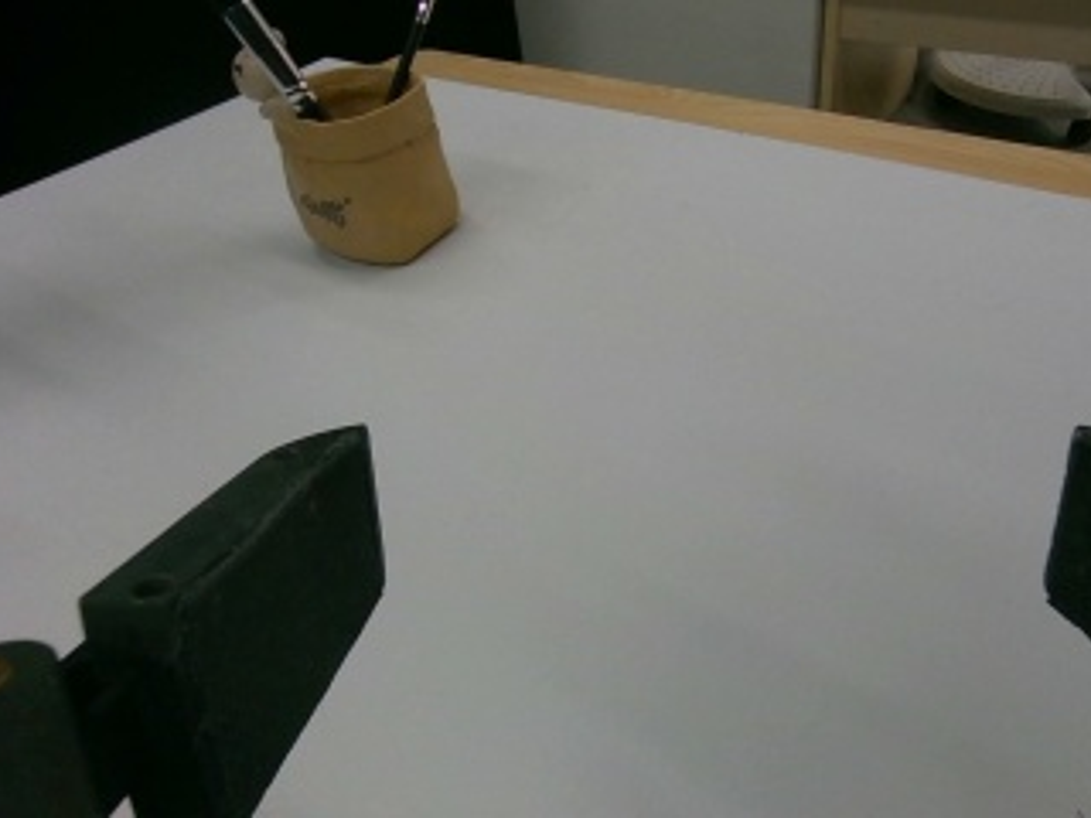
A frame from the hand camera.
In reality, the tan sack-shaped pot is 7.9 cm wide.
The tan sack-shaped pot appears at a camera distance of 34.8 cm.
